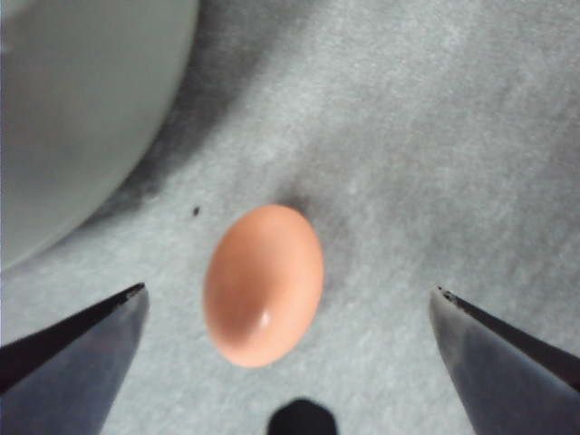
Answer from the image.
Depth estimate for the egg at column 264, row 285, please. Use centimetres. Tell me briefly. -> Looks like 13.8 cm.
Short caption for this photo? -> Smooth oval object on a grey surface
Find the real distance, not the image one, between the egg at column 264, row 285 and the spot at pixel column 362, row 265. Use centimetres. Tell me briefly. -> ~4.8 cm
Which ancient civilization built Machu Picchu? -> The Inca
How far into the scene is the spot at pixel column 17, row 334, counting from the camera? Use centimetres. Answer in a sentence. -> I'd say 18.6 cm.
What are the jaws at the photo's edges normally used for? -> They are used to grip and pick up objects.
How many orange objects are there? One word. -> One
